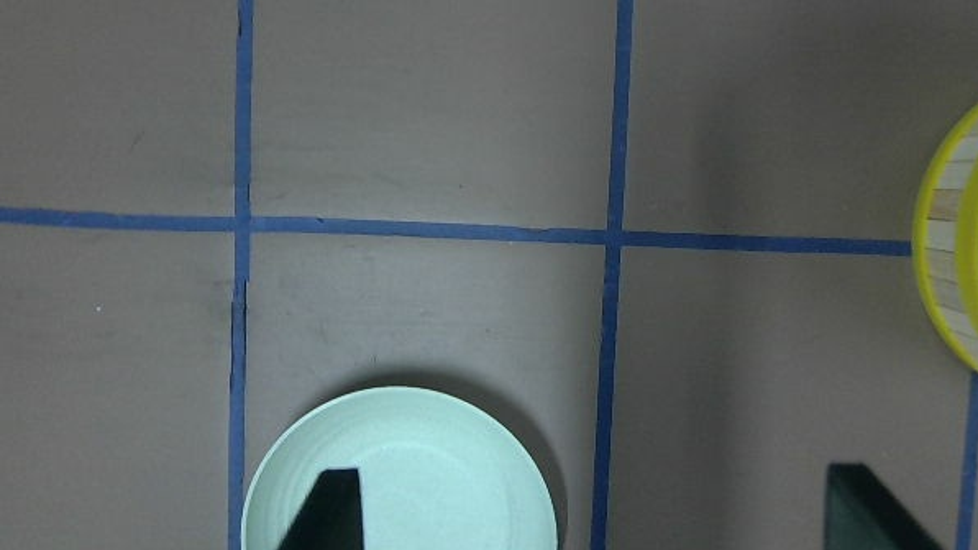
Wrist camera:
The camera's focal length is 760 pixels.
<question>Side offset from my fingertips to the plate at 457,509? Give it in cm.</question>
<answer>6.0 centimetres to the left.</answer>
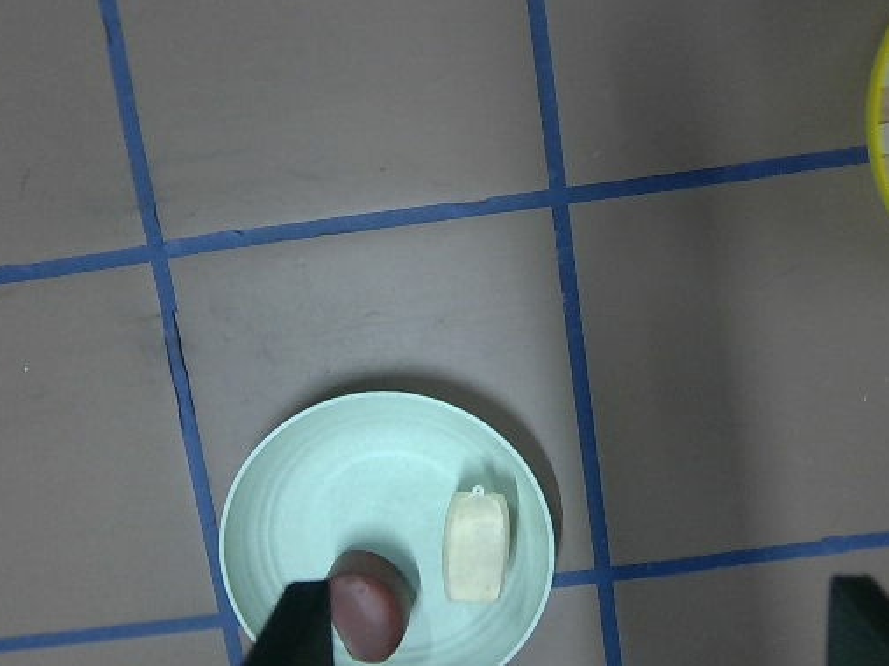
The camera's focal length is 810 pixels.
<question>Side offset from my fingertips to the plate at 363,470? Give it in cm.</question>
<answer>10.4 centimetres to the left.</answer>
